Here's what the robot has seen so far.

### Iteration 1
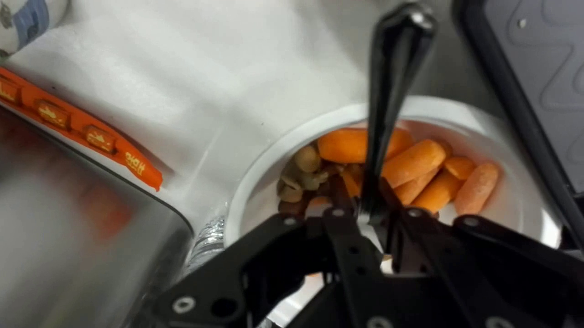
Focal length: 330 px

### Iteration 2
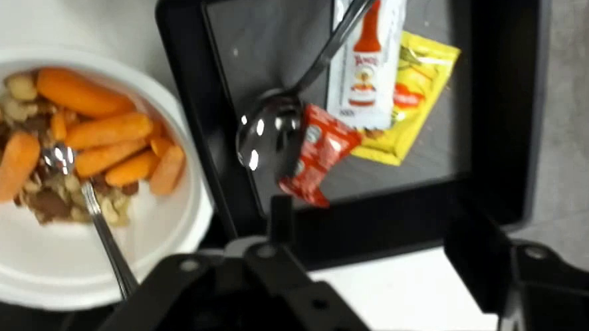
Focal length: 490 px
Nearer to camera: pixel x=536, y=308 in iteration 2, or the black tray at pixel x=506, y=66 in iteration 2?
The nearer one is pixel x=536, y=308 in iteration 2.

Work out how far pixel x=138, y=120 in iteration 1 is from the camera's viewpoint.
The depth is 0.200 metres.

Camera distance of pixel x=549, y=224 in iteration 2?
Maybe 1.404 metres.

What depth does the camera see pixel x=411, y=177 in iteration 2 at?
Depth: 0.311 metres.

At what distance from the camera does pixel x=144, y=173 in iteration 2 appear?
It's 0.279 metres away.

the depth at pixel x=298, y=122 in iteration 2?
The camera is 0.272 metres from pixel x=298, y=122 in iteration 2.

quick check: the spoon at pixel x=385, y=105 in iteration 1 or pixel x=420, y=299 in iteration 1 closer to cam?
pixel x=420, y=299 in iteration 1

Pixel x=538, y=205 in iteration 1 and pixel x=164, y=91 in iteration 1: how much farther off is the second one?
It's 0.039 metres farther away.

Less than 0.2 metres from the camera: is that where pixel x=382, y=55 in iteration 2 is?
No

